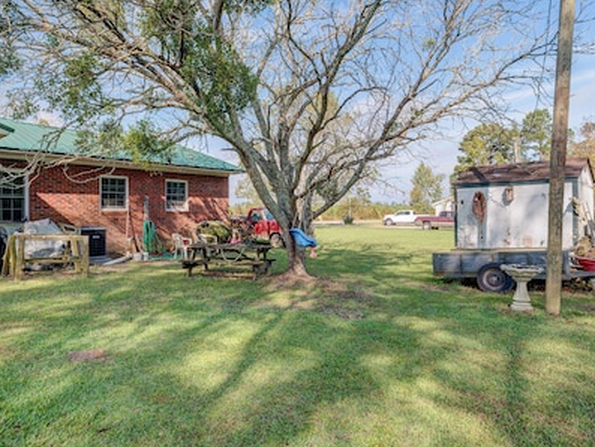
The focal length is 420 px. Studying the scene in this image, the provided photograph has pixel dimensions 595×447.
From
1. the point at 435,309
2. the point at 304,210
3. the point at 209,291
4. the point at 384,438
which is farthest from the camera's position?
the point at 304,210

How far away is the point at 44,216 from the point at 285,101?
328 inches

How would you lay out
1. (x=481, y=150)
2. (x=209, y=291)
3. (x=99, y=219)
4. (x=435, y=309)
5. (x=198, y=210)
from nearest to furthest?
(x=435, y=309), (x=209, y=291), (x=99, y=219), (x=198, y=210), (x=481, y=150)

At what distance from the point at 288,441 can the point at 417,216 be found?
44.4 m

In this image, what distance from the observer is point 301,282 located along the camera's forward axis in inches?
352

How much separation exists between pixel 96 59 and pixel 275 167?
3768mm

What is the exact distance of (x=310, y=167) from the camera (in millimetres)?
10552

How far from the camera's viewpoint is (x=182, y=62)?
720 cm

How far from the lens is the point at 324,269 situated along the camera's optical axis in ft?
37.8

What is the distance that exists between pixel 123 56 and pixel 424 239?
21.0m

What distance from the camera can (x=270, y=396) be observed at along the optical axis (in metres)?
3.47

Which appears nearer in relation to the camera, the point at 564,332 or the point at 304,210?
the point at 564,332

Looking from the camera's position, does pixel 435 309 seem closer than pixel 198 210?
Yes

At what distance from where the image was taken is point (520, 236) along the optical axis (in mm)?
11719

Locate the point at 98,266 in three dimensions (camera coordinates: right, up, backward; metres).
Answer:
(-5.60, -1.20, -11.56)

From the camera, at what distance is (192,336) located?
512 cm

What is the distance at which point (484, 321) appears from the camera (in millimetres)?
6084

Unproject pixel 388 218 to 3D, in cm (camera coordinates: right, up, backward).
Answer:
(1014, 56, -4646)

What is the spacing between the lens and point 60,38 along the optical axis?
6627mm

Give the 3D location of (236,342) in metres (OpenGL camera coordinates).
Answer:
(-0.73, -1.42, -4.92)

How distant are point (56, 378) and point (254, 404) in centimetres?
187

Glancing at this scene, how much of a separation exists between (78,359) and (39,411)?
1190 millimetres

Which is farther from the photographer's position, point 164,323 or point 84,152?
point 84,152
